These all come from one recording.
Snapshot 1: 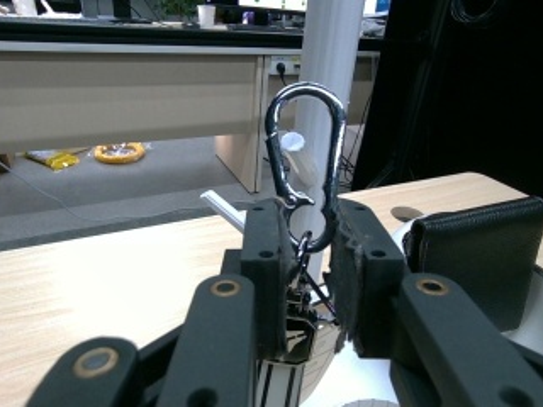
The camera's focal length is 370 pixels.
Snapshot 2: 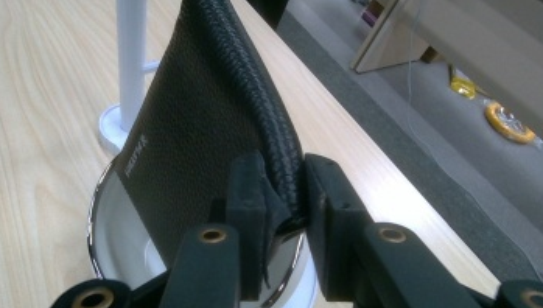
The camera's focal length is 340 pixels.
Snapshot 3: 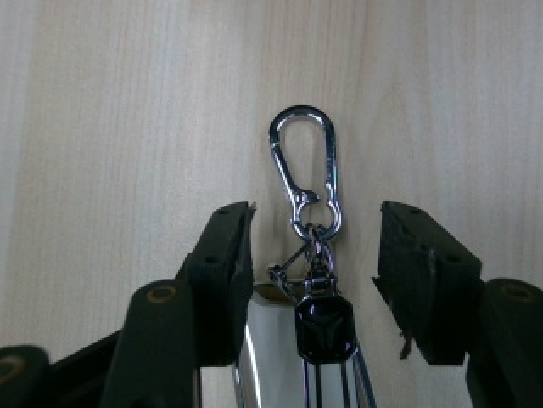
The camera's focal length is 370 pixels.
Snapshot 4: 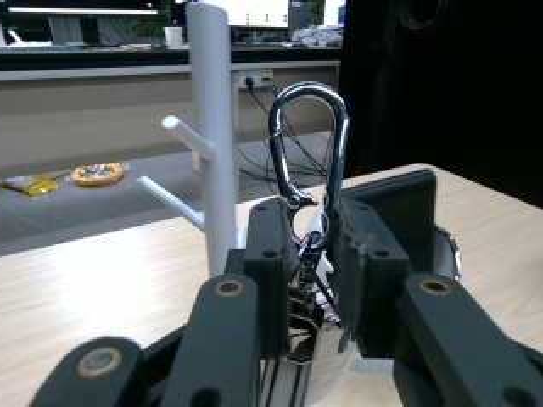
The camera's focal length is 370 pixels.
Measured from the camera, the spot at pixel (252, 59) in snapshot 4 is 137 cm away.
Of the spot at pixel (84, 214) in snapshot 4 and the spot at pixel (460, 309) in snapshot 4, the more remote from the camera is the spot at pixel (84, 214) in snapshot 4.
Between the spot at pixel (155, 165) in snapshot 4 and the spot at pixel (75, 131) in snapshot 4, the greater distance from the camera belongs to the spot at pixel (155, 165) in snapshot 4.
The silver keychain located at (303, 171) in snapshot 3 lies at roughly 12 cm from the camera.
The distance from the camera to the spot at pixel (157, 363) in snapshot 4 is 7 cm.
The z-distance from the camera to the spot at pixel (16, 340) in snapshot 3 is 13 cm.
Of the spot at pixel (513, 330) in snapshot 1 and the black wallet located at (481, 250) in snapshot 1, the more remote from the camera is the spot at pixel (513, 330) in snapshot 1.
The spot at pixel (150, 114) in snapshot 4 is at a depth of 144 cm.
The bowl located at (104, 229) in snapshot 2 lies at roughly 19 cm from the camera.
